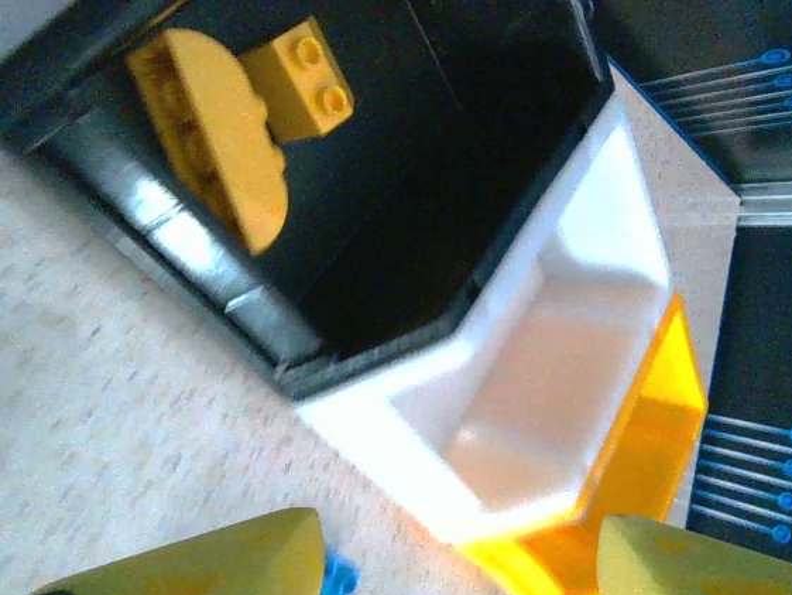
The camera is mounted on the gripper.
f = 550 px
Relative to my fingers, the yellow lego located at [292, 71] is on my left.
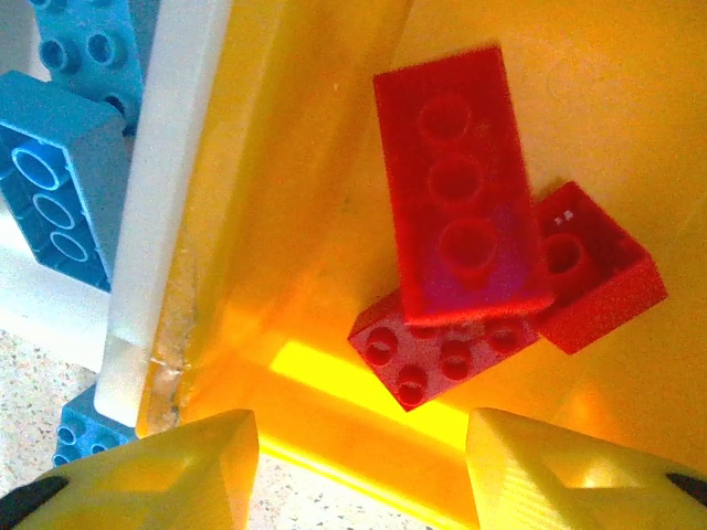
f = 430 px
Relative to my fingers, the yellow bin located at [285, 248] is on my left.
